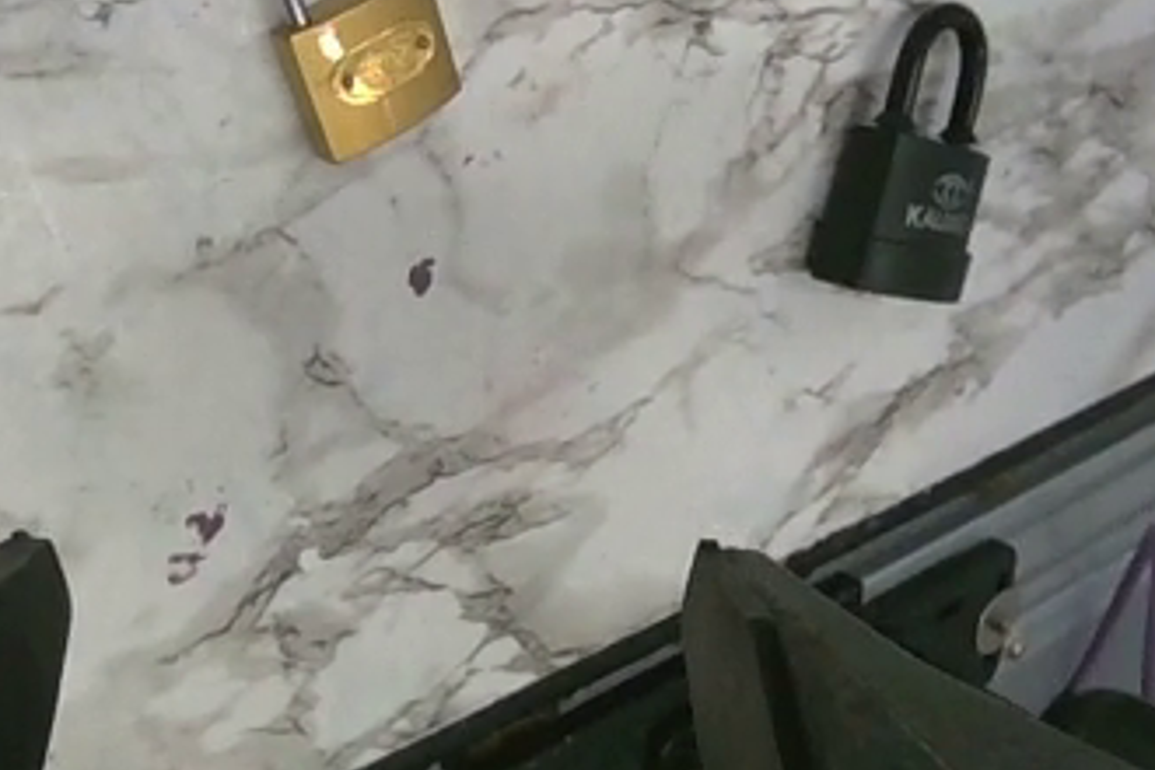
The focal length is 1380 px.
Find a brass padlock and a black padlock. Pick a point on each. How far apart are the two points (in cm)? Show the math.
Brass padlock: pixel (365, 68), depth: about 29.5 cm
Black padlock: pixel (904, 197), depth: about 40.5 cm
Offset across the image: about 15.4 cm
Depth offset = 40.5 - 29.5 = 11.0 cm
Straight-line distance = sqrt(offset across the image^2 + depth offset^2) = sqrt(15.4^2 + 11.0^2) = 18.9 cm
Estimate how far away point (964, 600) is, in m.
0.55
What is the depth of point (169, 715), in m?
0.34
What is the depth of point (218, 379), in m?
0.31
